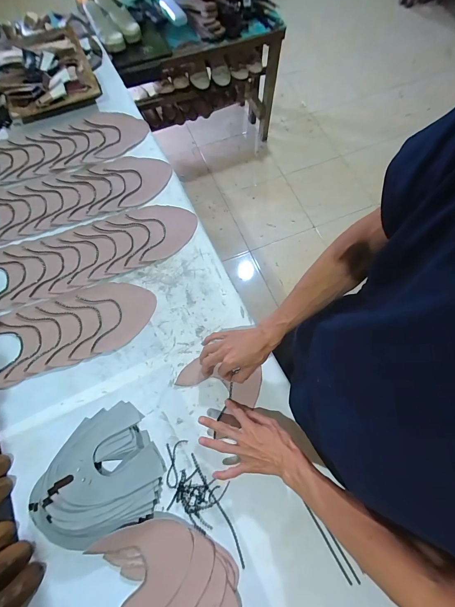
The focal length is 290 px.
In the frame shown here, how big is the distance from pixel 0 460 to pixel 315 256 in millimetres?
1509

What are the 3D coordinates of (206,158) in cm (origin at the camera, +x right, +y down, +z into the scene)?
(-12.7, -90.4, 180.6)

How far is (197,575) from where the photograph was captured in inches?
20.13

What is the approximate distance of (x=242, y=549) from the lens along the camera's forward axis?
1.728 feet

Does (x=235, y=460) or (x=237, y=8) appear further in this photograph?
(x=237, y=8)

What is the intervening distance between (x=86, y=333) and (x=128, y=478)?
1.030ft

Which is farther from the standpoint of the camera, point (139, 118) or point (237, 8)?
point (237, 8)

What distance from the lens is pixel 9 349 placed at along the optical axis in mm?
651

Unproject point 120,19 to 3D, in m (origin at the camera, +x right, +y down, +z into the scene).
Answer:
(-0.420, -1.122, 1.146)

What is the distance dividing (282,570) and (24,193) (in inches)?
41.05

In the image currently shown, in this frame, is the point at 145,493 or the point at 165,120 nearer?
the point at 145,493

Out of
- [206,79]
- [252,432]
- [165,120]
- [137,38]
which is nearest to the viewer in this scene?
[252,432]

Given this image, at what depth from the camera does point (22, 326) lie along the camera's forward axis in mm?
668

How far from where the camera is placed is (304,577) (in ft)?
1.679

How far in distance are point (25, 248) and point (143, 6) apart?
125.3cm

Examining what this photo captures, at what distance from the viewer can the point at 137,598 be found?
1.661 ft

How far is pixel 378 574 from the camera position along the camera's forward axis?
306 mm

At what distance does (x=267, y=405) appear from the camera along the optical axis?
607mm

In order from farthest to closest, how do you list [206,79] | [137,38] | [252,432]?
[206,79] > [137,38] > [252,432]

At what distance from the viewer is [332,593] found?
0.504m

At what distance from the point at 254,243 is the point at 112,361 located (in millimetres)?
1168

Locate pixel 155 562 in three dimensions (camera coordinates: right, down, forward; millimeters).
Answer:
(-127, 465, 519)

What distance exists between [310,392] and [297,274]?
1172 mm
